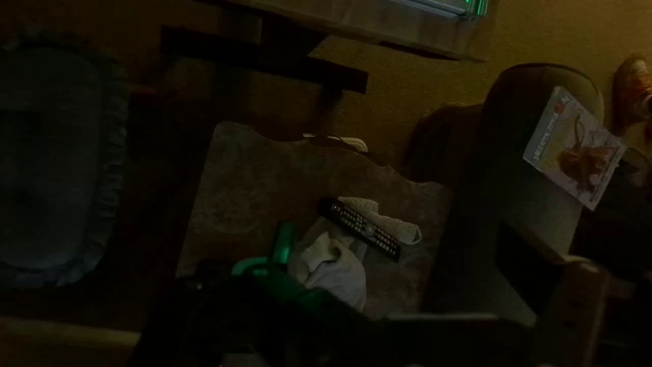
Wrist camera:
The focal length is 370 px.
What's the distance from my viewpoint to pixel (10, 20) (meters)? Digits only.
0.972
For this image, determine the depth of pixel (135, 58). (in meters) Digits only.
1.053
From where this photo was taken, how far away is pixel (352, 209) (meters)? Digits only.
0.725
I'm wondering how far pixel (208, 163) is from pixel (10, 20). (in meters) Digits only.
0.773
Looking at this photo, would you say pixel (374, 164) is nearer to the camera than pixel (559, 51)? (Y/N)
Y
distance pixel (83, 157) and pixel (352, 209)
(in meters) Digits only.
0.543
